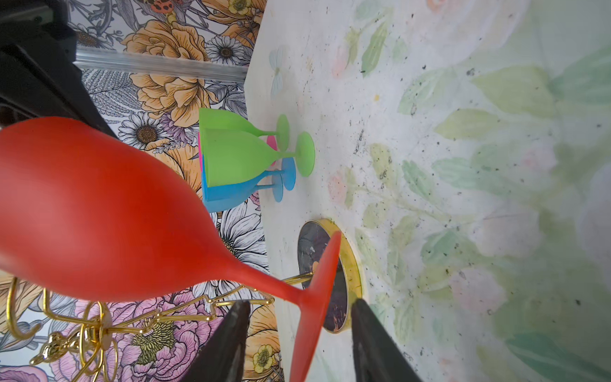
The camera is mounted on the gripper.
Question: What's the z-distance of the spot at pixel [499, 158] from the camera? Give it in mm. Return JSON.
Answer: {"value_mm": 163}

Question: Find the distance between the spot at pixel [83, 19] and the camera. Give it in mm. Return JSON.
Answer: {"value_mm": 555}

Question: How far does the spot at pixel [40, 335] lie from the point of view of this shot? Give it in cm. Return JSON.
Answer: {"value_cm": 50.7}

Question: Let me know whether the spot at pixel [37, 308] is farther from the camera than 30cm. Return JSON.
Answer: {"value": true}

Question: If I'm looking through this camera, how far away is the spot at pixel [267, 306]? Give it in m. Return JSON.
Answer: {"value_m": 0.709}

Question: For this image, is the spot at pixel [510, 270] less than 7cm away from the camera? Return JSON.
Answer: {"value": false}

